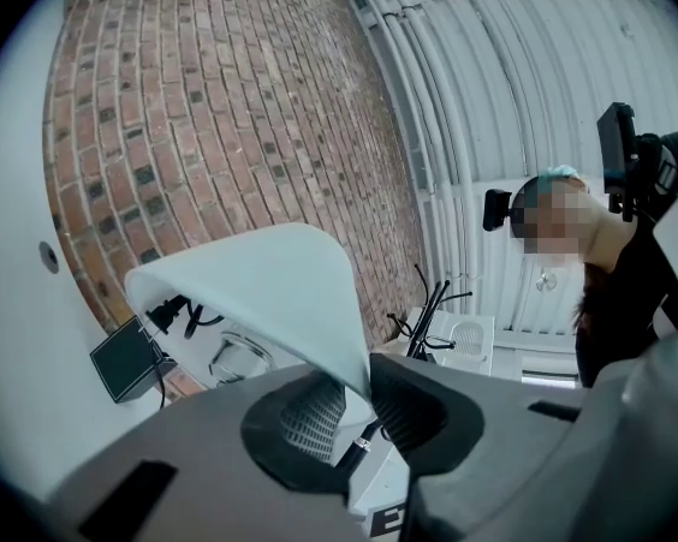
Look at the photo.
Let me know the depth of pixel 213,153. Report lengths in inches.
14.4 inches
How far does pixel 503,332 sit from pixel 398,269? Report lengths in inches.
78.3 inches
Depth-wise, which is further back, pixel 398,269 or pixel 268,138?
pixel 398,269
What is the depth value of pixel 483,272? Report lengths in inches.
64.9 inches
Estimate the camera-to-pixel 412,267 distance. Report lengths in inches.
53.5 inches
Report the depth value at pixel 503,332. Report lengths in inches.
69.4 inches
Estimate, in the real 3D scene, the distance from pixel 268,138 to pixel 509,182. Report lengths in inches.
65.2 inches
